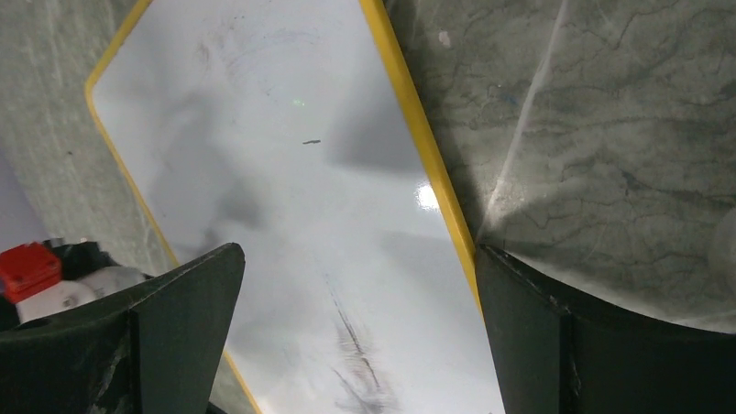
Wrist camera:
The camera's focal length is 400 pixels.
Along the tool axis, the glossy whiteboard @ x=246, y=104 sits beyond the tool tip by 87 millimetres.
The left/right displacement of the glossy whiteboard @ x=246, y=104 relative to the tool tip is 60 millimetres to the left.
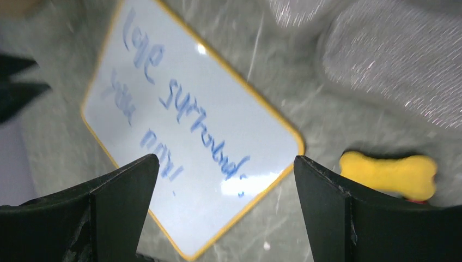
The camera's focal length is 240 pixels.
Along the tool axis, the whiteboard @ x=170, y=106 sits beyond the tool tip by 162 millimetres.
The left/right displacement of the yellow eraser @ x=403, y=176 relative to the tool tip is 149 millimetres to the right.
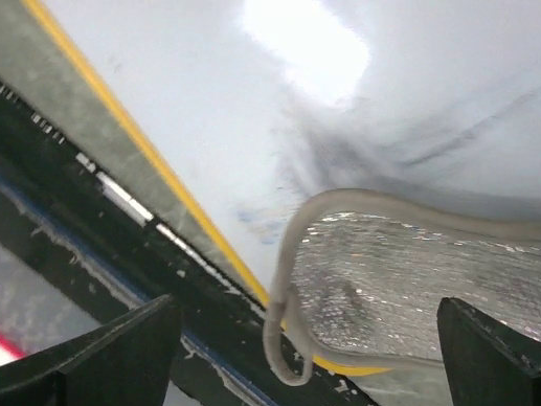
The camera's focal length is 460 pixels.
Along the tool axis, the glossy whiteboard @ x=510, y=109 sits beyond the tool tip by 45 millimetres.
The left/right displacement of the glossy whiteboard @ x=510, y=109 relative to the tool tip is 63 millimetres to the right.
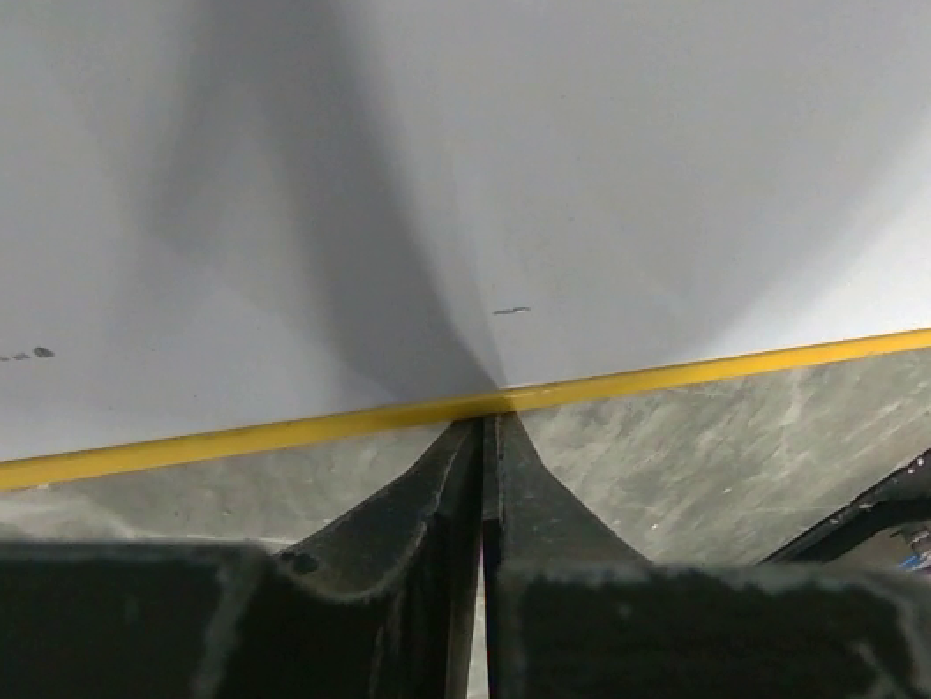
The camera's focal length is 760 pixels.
The left/right displacement of the glossy whiteboard @ x=275, y=159 relative to the tool tip is 21 millimetres to the left.
